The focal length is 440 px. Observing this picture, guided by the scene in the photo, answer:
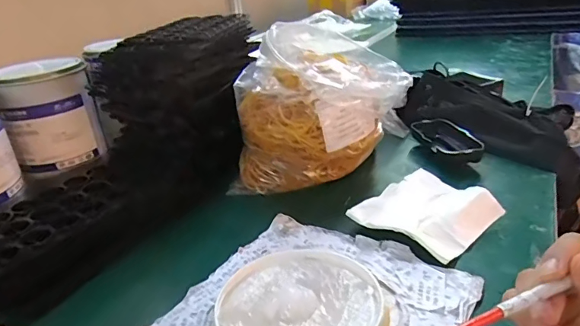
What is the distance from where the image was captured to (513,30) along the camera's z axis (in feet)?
3.839

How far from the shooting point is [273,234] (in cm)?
42.0

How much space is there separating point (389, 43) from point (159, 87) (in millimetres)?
950

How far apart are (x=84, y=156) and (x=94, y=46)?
6.38 inches

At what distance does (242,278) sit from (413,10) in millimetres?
1152

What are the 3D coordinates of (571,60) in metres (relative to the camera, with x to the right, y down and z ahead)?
(1.440, -0.524, 2.253)

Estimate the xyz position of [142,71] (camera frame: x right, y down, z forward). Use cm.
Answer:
(-15.4, -9.5, 46.1)

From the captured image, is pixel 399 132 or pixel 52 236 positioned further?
pixel 399 132

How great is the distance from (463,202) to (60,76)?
1.476ft

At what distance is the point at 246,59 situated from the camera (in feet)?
1.910

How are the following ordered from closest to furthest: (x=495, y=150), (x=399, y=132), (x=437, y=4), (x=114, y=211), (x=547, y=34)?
(x=114, y=211) < (x=495, y=150) < (x=399, y=132) < (x=547, y=34) < (x=437, y=4)

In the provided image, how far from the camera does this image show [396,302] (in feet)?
1.092

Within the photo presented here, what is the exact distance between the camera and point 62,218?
0.394 meters

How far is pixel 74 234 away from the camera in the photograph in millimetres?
381

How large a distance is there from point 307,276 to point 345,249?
2.24 inches

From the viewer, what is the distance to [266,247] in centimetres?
40.7

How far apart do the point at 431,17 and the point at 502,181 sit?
925mm

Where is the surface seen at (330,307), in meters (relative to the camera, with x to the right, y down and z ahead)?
(0.029, 0.104, 0.318)

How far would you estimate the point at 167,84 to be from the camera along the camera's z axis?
1.544 feet

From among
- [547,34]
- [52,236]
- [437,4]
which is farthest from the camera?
[437,4]

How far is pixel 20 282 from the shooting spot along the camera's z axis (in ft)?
1.125

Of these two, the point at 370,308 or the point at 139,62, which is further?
the point at 139,62

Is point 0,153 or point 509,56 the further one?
point 509,56
